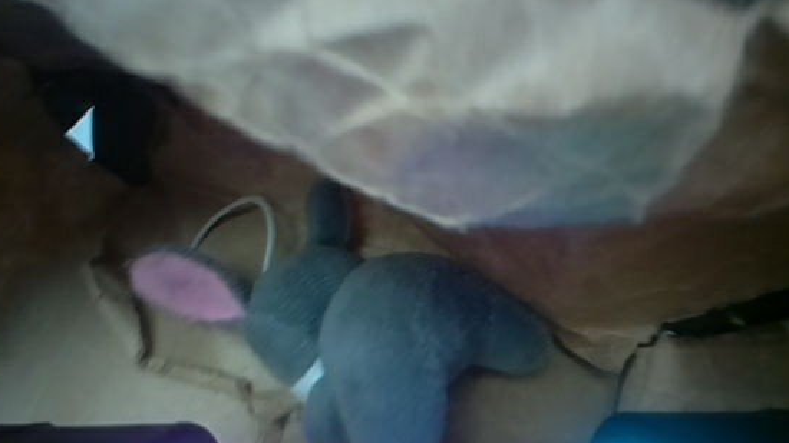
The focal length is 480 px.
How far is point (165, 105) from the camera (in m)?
0.123
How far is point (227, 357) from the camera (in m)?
0.128
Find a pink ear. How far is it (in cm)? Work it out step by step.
Position in the image: (175, 283)
Opposite edges: (132, 264), (245, 311)
Size in pixels = √((245 − 132)² + (311 − 264)²) = 122 px
Real size ≈ 2.7 cm
Depth = focal length × real size / size in pixels = 480 × 2.7 / 122 = 10.6 cm
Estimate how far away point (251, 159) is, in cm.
13.1
